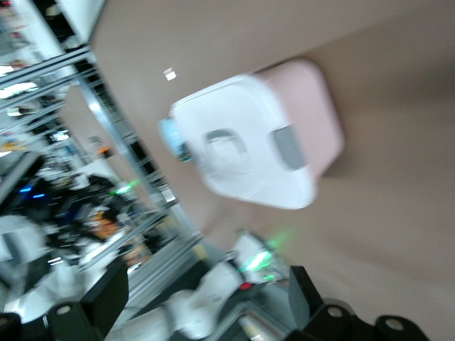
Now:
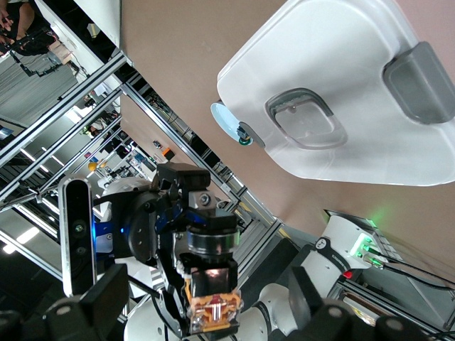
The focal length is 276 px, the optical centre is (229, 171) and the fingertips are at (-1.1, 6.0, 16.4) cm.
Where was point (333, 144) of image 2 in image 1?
[244, 172]
